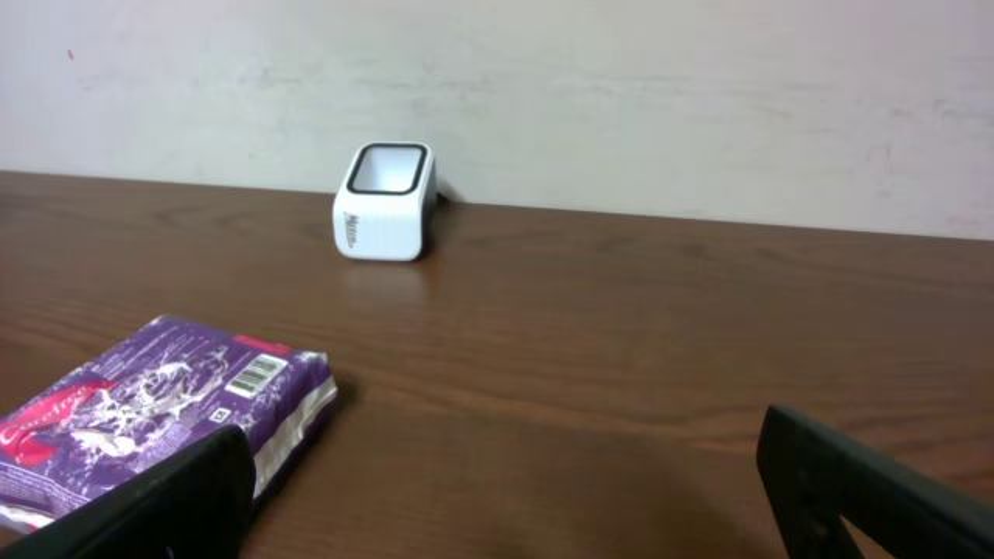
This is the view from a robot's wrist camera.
(1) Say whether the purple packet @ <188, 379> is left of the gripper.
Solution: yes
(2) Say whether the barcode @ <246, 385> is left of the gripper.
Solution: yes
(3) how far in front of the tool tip is the barcode @ <246, 385>, along the approach
Roughly is fine. Spell it out.
Solution: one hundred forty-six millimetres
(4) How far forward is the purple packet @ <188, 379>, measured from the fingertips along where the gripper points? Roughly is fine. Spell it out.
Solution: one hundred forty-six millimetres
